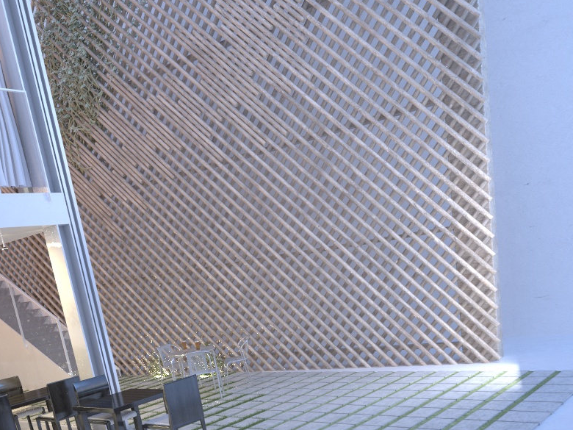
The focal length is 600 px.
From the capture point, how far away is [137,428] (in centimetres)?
309

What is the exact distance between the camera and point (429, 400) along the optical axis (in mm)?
3214

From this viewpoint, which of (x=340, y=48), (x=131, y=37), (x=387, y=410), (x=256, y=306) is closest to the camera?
(x=387, y=410)

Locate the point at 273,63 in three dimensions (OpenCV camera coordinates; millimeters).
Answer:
(-113, -1293, 6401)

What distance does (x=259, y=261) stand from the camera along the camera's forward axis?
5025 mm

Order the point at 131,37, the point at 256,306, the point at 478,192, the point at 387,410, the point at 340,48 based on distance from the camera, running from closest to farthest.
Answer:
the point at 387,410
the point at 478,192
the point at 340,48
the point at 256,306
the point at 131,37

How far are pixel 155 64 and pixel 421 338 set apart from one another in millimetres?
3079

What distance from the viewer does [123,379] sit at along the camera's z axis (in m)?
5.70

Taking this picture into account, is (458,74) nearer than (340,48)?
Yes

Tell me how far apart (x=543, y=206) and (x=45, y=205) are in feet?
11.4

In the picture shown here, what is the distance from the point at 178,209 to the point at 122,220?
69cm

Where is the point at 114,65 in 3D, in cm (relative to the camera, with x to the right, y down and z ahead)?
(-143, -116, 582)

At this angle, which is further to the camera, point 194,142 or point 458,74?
point 194,142

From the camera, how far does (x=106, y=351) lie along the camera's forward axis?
142 inches

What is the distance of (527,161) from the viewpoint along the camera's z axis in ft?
16.1

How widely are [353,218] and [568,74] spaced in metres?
1.75

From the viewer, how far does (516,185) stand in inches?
194

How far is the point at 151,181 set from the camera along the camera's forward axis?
5.73 metres

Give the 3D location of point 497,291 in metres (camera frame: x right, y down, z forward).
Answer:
(1.42, 0.49, 4.13)

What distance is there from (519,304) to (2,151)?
3.76 metres

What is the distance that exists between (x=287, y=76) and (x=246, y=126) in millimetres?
1432

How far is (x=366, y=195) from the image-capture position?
4.49m
